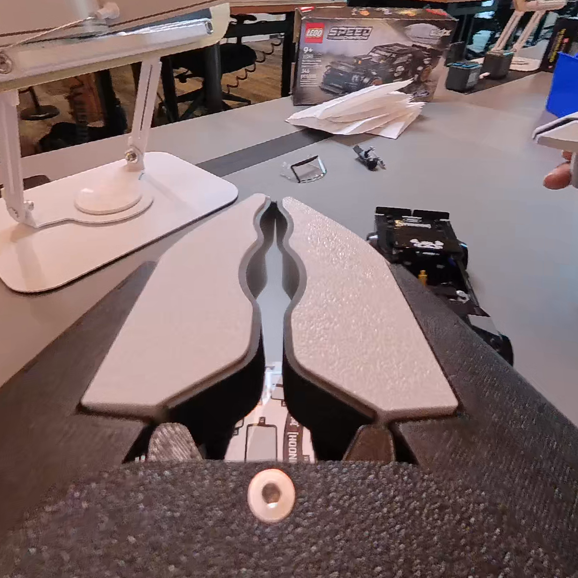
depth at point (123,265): 31 cm.
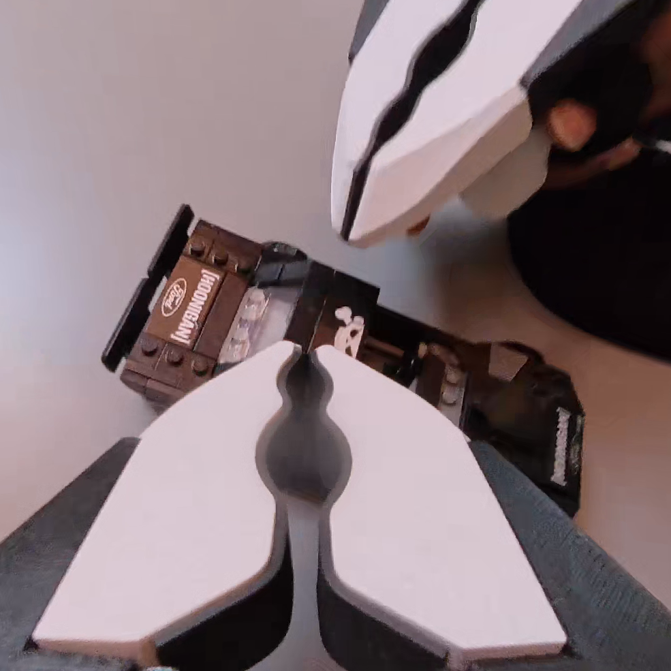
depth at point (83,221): 21 cm.
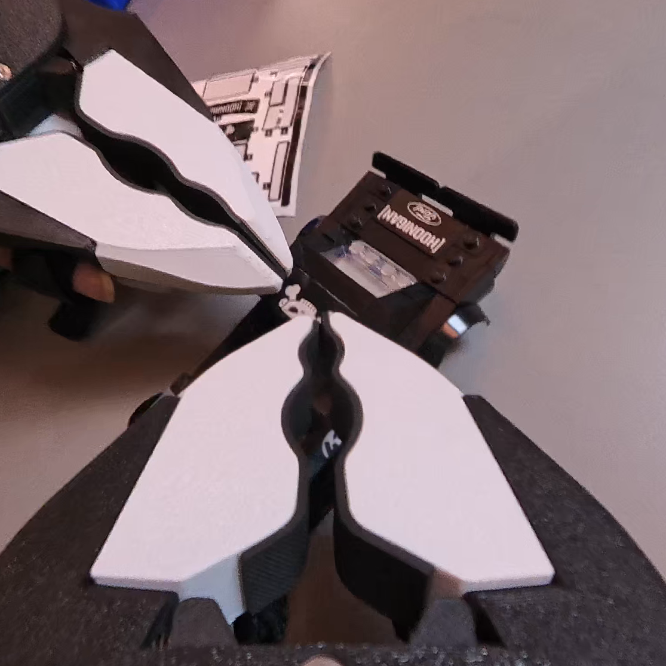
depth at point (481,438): 9 cm.
